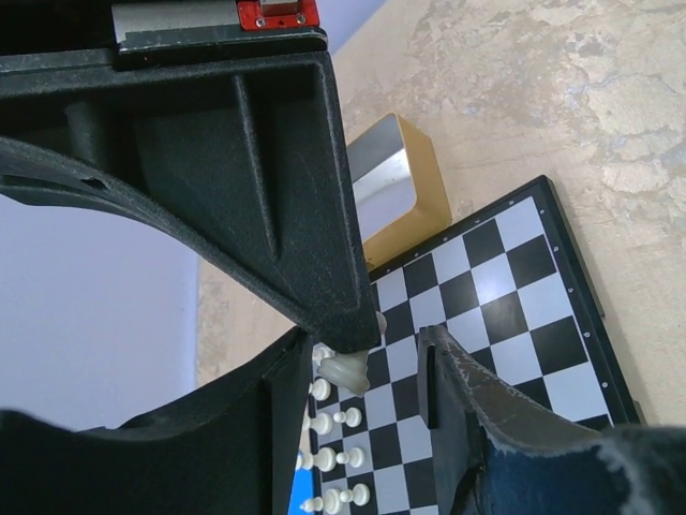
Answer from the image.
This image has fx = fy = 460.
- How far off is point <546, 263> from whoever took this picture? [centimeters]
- Estimated at 30.7 cm.
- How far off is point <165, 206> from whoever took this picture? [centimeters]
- Estimated at 12.7 cm.
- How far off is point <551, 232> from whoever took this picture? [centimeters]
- Estimated at 31.1 cm.
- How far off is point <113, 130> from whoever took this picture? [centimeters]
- Estimated at 12.3 cm.
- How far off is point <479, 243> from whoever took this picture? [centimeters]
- Estimated at 35.4 cm.
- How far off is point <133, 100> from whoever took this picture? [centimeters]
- Estimated at 12.1 cm.
